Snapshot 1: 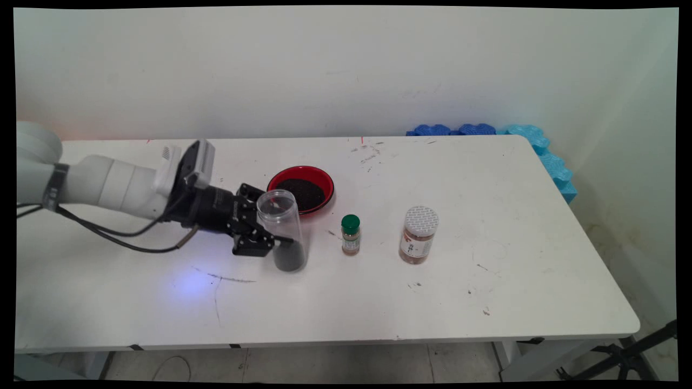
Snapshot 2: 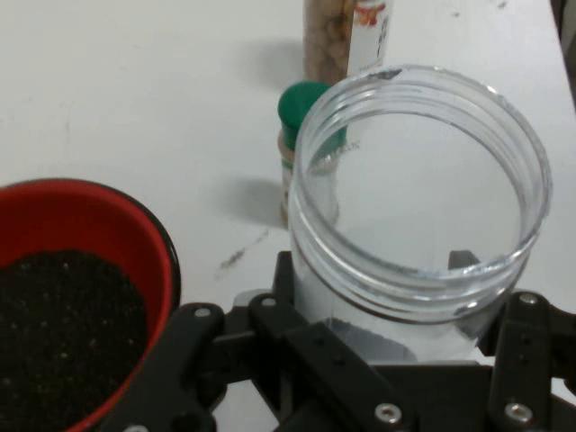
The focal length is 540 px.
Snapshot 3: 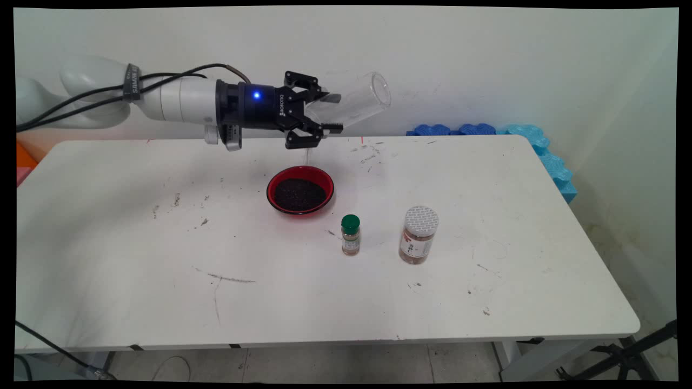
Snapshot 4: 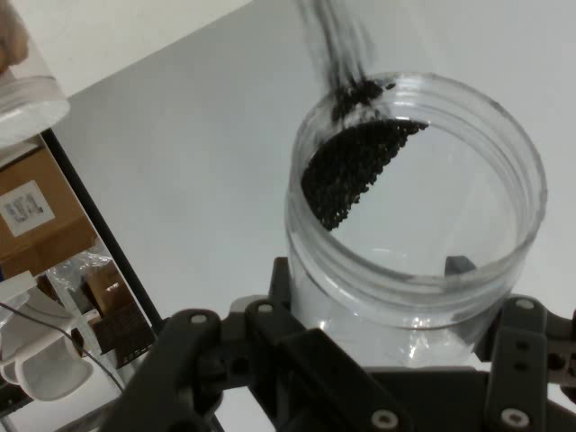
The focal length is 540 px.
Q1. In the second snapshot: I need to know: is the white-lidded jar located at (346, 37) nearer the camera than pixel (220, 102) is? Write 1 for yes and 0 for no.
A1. 1

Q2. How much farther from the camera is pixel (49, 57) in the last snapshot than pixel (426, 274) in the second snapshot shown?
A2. 43.4 centimetres

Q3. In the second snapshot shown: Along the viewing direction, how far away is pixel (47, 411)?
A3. approximately 26.7 centimetres

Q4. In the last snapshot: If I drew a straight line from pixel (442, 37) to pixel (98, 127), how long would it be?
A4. approximately 62.4 centimetres

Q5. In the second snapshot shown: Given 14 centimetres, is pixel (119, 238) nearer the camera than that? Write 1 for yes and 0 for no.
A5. 0

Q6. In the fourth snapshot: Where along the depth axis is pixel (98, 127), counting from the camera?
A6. approximately 100.4 centimetres

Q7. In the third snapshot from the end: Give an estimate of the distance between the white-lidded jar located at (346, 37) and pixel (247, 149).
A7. approximately 10.7 centimetres

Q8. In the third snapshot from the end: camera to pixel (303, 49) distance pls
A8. approximately 42.3 centimetres

